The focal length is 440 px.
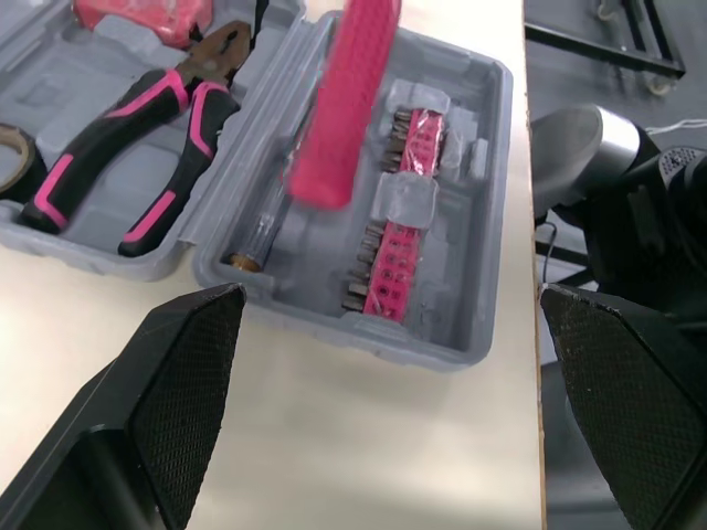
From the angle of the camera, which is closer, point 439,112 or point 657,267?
point 439,112

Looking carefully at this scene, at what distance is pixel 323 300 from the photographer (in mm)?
178

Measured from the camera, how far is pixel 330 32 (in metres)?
0.252

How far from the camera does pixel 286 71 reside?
0.226 metres

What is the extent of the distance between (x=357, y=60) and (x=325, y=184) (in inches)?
1.97

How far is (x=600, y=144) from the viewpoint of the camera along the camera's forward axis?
0.341 meters

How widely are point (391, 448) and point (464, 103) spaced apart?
191 mm

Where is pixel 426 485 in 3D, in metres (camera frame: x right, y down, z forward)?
(0.025, 0.080, 0.152)

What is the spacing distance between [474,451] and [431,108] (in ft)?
0.557

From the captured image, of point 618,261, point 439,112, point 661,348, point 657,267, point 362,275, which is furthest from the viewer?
point 618,261

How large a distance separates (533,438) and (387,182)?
4.94 inches

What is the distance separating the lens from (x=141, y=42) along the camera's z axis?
223mm

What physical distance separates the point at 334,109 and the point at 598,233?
0.261 meters

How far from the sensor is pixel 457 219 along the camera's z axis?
20.6 centimetres

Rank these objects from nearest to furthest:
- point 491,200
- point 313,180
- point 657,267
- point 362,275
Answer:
point 313,180 → point 362,275 → point 491,200 → point 657,267

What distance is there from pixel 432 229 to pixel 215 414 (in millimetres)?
142

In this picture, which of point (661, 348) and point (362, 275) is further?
point (362, 275)

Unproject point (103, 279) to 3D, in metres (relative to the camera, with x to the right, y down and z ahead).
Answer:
(-0.098, 0.008, 0.167)

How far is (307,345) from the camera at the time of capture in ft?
0.552

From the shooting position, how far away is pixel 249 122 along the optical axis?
20.6 centimetres

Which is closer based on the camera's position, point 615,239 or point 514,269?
point 514,269

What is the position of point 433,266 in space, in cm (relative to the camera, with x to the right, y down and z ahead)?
(3.5, 0.3, 19.3)

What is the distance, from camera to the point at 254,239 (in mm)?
181
